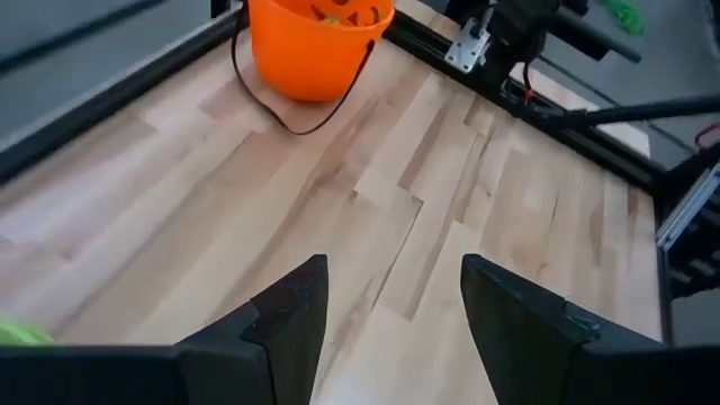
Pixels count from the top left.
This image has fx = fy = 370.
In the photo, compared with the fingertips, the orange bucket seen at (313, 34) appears higher.
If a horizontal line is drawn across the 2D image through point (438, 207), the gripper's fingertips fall below it.
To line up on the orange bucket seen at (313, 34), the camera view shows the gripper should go up.
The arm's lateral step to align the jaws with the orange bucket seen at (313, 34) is 66 mm to the left.
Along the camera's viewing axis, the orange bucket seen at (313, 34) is 399 mm out.
